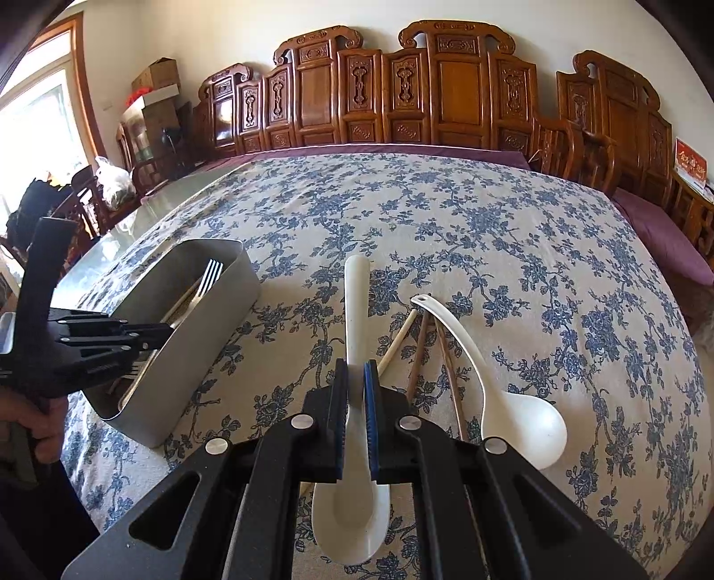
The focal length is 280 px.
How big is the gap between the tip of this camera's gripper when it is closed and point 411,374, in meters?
0.072

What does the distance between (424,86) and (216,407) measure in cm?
132.3

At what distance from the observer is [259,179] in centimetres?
56.6

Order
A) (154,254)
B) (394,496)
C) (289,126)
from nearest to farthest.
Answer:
(394,496)
(154,254)
(289,126)

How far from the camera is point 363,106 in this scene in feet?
3.491

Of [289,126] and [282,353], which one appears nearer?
[282,353]

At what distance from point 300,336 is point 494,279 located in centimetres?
19.2

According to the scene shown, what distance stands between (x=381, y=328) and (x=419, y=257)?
0.338 feet

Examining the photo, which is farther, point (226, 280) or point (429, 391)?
point (226, 280)

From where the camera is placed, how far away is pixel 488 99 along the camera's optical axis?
32.58 inches

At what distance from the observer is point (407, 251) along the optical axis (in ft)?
0.964

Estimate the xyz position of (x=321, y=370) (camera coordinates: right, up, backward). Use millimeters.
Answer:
(-26, -52, -201)

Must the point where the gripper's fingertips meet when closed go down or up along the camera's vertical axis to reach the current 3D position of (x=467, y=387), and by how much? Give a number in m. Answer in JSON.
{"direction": "down", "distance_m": 0.024}

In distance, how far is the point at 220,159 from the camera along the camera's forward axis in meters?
1.508

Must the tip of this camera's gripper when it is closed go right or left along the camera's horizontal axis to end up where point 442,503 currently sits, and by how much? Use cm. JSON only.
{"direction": "right", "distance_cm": 1.9}

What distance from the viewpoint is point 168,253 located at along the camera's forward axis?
0.263 metres

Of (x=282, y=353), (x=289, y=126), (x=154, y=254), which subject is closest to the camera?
(x=282, y=353)

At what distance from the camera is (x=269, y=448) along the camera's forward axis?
0.216ft

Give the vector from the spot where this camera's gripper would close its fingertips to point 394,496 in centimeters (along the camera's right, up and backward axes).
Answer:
(2.2, -7.8, -0.2)

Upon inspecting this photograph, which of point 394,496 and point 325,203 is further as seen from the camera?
point 325,203

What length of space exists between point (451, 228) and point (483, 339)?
168mm

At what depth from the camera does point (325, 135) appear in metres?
1.212

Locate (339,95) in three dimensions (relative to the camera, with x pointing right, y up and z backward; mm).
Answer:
(-76, 1004, -1067)

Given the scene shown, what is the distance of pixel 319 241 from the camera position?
0.330 metres

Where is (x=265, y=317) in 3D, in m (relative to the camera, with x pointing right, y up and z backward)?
(-0.084, -0.016, -0.248)

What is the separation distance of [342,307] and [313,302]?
29 mm

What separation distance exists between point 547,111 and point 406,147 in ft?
2.279
